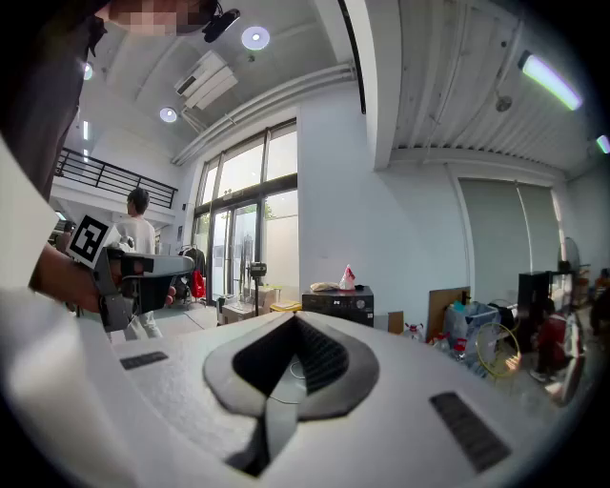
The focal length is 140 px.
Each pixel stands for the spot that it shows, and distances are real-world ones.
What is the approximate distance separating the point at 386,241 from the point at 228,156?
4.485 meters

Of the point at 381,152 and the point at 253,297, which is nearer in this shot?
the point at 381,152

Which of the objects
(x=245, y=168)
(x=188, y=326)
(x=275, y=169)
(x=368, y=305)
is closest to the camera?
(x=368, y=305)

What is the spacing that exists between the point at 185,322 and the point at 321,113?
458.7 centimetres

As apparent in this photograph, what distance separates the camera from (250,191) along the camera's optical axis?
2926 millimetres

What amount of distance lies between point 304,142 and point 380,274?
2451 mm

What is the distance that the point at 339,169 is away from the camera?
1.985 metres

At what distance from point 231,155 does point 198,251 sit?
2.781 m

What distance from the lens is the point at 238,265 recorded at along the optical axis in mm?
2901

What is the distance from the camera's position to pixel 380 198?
1732mm

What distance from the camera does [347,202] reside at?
1.897 m

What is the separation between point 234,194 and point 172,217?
2.795 metres

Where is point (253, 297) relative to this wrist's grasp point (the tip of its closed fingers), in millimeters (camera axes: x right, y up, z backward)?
(-702, -781, -1969)

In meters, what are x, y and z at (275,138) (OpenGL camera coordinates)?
(-0.568, 2.519, -3.016)

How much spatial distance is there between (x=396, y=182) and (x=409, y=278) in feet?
4.179

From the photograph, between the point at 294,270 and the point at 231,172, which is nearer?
the point at 294,270

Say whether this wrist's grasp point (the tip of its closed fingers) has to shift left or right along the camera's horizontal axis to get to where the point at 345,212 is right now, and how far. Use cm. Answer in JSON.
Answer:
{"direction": "right", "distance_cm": 63.1}

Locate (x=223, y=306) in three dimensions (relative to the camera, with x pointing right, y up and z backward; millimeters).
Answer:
(-1080, -898, -1825)

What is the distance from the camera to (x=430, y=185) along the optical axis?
1485 mm

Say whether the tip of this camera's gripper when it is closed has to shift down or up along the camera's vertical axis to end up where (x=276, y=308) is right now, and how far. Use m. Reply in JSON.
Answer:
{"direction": "down", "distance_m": 0.790}

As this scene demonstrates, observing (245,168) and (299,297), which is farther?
(245,168)

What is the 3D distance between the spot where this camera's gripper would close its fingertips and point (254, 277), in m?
1.549

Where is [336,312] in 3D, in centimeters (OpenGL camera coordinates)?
(29.7, -55.0, -107.0)

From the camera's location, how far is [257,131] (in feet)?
10.192

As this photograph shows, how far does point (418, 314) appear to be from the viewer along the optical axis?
1.389 m

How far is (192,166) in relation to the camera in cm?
382.4

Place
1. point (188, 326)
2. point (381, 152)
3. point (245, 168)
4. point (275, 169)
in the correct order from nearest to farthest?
point (381, 152) → point (188, 326) → point (275, 169) → point (245, 168)
